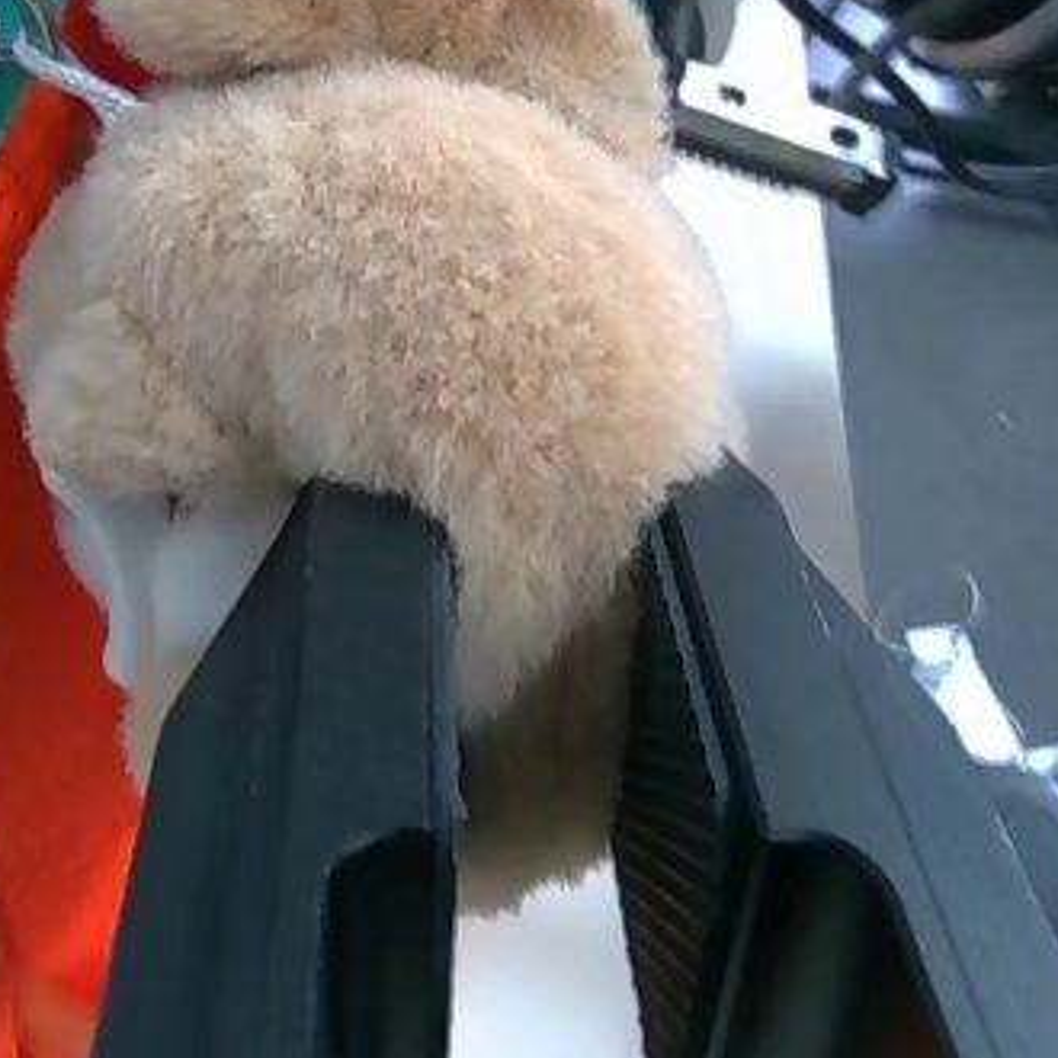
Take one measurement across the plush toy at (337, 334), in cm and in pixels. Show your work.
Physical size: about 5.2 cm
Endpoints: (27, 260), (729, 429)
Size in the image = sqrt((729 - 27)^2 + (429 - 260)^2) = 722 px
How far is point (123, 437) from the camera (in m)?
0.084
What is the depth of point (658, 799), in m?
0.071
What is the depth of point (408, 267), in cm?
7.5
